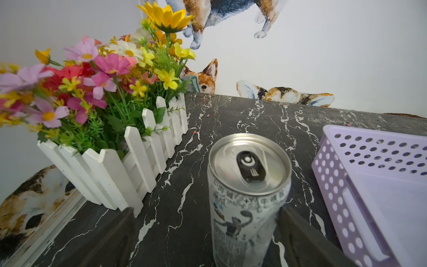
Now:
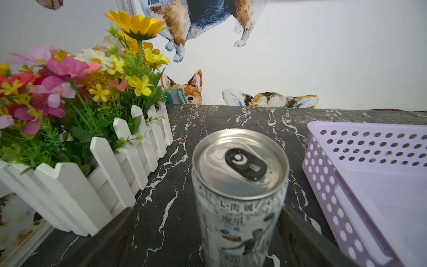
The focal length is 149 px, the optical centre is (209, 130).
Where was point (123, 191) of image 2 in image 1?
[147, 174]
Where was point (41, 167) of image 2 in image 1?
[88, 151]
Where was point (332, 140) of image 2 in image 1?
[345, 144]
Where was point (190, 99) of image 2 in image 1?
[203, 87]
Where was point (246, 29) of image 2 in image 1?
[268, 20]
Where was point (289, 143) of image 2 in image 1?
[300, 142]
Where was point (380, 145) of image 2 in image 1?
[392, 153]
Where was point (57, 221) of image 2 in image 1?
[91, 195]
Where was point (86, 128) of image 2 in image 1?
[120, 117]
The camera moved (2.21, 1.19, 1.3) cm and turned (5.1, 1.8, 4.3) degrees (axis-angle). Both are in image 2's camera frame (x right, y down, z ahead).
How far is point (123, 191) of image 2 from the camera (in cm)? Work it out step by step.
In image 1: (147, 174)
Lens distortion: small
Corrected for the turn = (147, 174) rotated by (-5.1, -1.8, -4.3) degrees = (143, 195)
Disparity in x = 143 - 123 = 20 px
Pixels from centre = 143 - 209 = -66 px
Depth = (focal length * move right - pixels from centre * move ahead) / disparity = (149 * 2.21 - (-66) * 1.3) / 20 = (329.29 - (-85.8)) / 20 = 415.09 / 20 = 20.8 cm
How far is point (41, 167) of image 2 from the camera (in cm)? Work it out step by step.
In image 1: (88, 151)
Lens distortion: small
Corrected for the turn = (88, 151) rotated by (-5.1, -1.8, -4.3) degrees = (80, 175)
Disparity in x = 80 - 41 = 39 px
Pixels from centre = 80 - 209 = -129 px
Depth = (focal length * move right - pixels from centre * move ahead) / disparity = (149 * 2.21 - (-129) * 1.3) / 39 = (329.29 - (-167.7)) / 39 = 496.99 / 39 = 12.7 cm
